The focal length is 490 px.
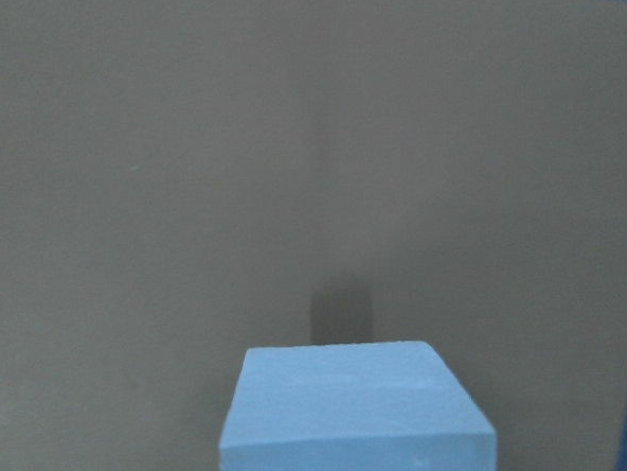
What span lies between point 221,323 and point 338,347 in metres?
0.063

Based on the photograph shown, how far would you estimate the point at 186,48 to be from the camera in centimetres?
18.1

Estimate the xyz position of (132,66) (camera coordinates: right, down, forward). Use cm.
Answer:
(-6.7, -6.2, 18.1)

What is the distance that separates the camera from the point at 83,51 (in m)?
0.180

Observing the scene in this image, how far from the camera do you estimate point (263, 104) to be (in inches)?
7.23

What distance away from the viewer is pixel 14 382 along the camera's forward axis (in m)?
0.192

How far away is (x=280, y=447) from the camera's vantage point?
0.102 metres

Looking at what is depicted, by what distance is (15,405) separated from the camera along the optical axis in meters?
0.193

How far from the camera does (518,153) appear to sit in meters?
0.188

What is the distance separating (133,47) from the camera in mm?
180

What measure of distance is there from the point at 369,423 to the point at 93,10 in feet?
0.556

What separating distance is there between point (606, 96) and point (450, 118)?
0.060 metres

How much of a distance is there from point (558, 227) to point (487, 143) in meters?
0.044

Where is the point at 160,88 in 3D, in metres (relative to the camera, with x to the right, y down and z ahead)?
(-0.057, -0.054, 0.182)

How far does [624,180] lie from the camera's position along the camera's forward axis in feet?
0.625

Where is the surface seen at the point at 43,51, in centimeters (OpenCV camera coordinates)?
(-9.9, -6.7, 18.0)

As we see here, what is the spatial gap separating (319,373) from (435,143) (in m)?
0.101

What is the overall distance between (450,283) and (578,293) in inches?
2.04
